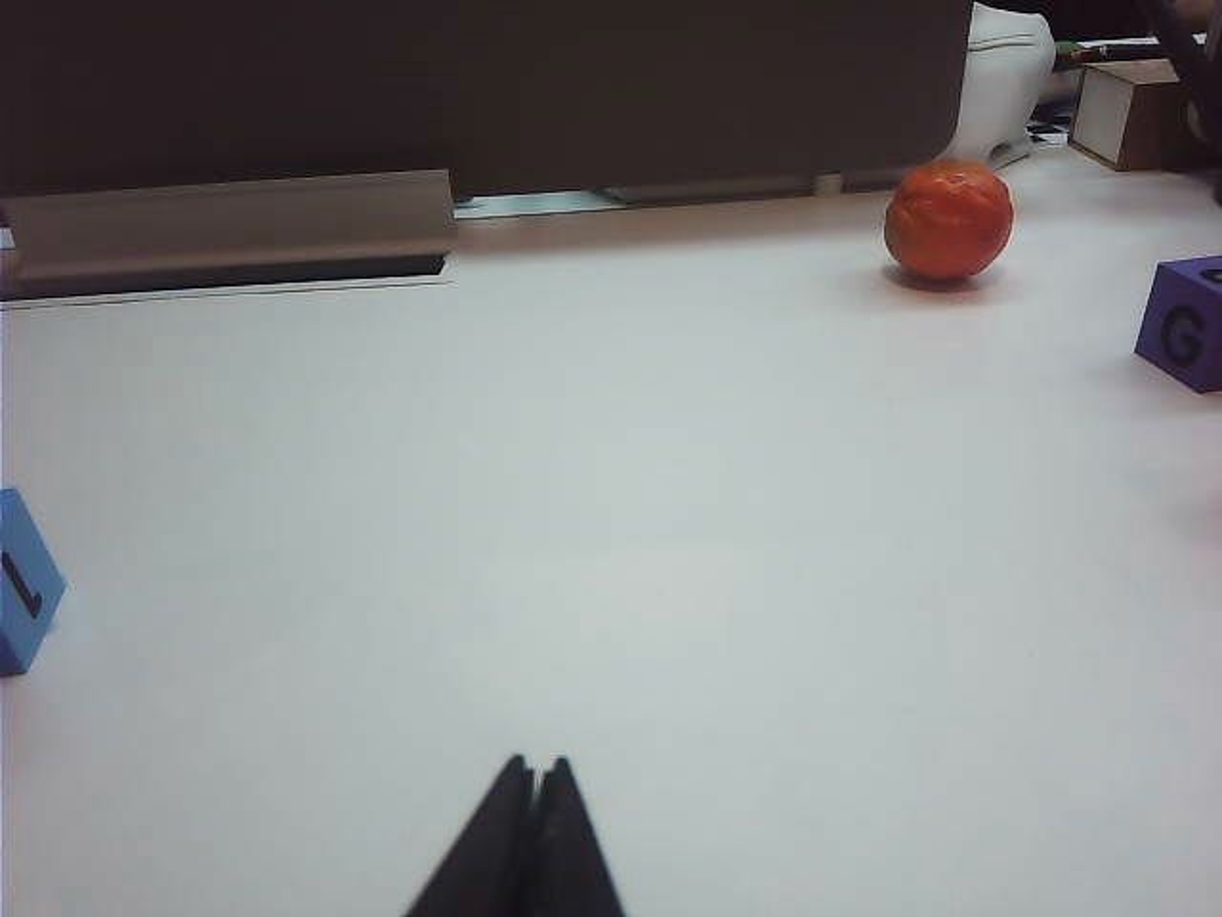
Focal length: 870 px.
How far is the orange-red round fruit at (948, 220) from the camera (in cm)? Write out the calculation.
Actual size ≈ 7.5 cm
Opposite edges: (948, 159), (948, 279)
Size in the image = 279 − 159 = 120 px
Distance = focal length × actual size ÷ size in the image = 870 × 7.5 ÷ 120 = 54.4 cm
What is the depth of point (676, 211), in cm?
75.6
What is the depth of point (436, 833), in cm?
25.5
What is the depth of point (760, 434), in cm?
43.4
